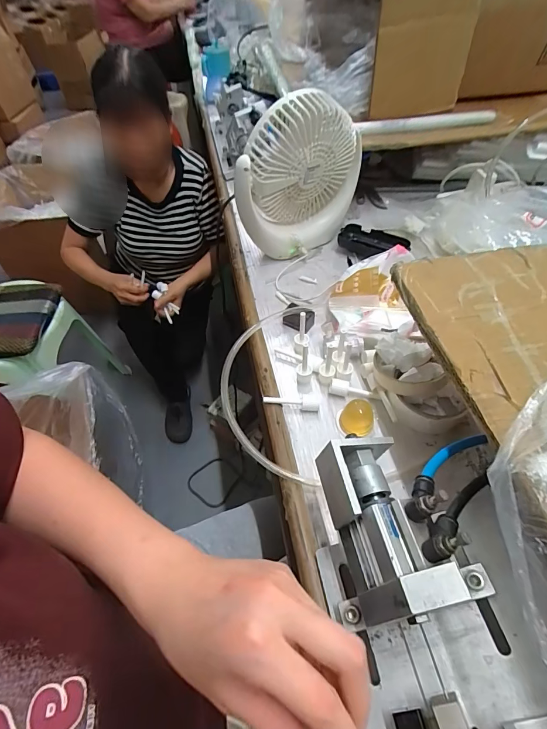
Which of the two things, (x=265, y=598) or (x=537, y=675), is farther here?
(x=537, y=675)

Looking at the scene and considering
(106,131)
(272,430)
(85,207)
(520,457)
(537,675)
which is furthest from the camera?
(85,207)

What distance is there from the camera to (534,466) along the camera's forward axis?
0.207m

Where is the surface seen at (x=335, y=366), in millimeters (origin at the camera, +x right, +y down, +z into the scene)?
(75, 2, 444)

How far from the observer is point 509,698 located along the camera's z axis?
23.4cm

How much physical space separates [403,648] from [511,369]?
21.9cm

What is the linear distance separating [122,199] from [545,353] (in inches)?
38.98

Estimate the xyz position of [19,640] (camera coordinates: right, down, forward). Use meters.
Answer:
(-0.117, 0.128, 0.169)

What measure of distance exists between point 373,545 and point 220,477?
95.7 cm

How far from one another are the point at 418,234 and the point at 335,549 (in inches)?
20.49

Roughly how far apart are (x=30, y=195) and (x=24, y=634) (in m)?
1.770

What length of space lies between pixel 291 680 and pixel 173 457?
110.3cm

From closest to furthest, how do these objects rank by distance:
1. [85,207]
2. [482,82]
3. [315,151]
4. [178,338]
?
[315,151], [482,82], [85,207], [178,338]

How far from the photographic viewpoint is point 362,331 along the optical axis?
465mm

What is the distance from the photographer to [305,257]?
589mm

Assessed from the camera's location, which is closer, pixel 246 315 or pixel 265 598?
pixel 265 598

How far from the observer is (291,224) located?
590 mm

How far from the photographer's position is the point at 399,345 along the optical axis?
416 mm

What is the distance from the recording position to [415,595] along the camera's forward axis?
0.222 meters

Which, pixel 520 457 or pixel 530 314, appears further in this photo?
pixel 530 314

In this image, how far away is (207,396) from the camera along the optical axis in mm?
1460

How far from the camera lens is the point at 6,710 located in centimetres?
15.5

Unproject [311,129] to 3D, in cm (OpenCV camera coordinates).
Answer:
(5.1, -31.2, 48.7)
